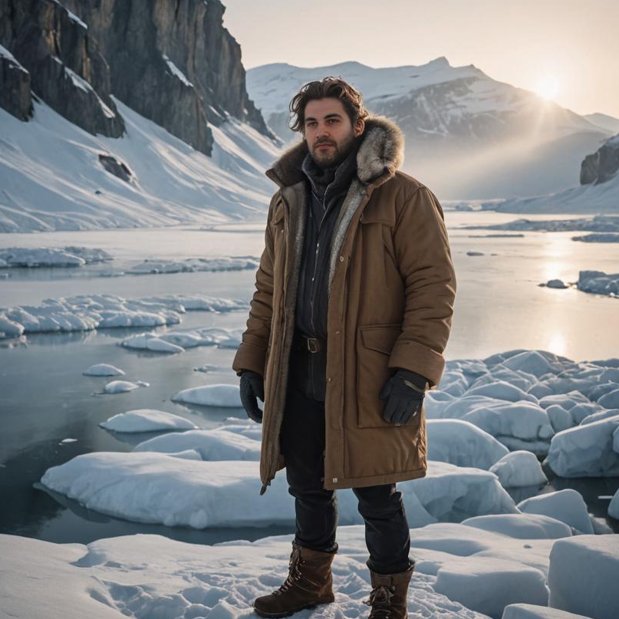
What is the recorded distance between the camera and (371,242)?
2438 mm

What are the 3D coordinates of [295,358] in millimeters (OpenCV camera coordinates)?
(-52, 184, 2629)

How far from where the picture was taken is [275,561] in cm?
348

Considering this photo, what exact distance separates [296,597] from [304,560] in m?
0.14

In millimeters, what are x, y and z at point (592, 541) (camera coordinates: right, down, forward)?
(1217, 994, 3007)

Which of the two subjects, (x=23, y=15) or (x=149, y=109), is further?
(x=149, y=109)

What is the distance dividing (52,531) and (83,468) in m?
0.76

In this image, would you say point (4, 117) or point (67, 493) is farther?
point (4, 117)

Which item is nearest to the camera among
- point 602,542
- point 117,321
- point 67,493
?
point 602,542

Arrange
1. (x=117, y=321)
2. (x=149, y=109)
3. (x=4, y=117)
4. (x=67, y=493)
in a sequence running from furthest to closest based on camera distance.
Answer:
(x=149, y=109)
(x=4, y=117)
(x=117, y=321)
(x=67, y=493)

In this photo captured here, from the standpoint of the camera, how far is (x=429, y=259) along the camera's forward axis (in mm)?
2390

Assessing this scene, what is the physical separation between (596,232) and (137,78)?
167 ft

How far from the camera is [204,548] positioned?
153 inches

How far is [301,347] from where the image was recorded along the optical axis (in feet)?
8.58

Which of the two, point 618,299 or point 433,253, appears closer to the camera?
point 433,253

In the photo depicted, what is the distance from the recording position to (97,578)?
3.01 metres

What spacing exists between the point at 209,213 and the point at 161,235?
59.4 ft

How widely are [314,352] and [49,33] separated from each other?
6192 cm

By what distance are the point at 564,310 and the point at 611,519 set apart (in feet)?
39.0

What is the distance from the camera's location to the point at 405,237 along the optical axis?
243 centimetres

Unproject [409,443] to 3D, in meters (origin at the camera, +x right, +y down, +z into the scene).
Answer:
(0.35, 0.47, 2.47)

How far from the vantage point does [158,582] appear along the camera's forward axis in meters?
2.97

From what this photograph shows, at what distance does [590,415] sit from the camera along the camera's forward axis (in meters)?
7.54
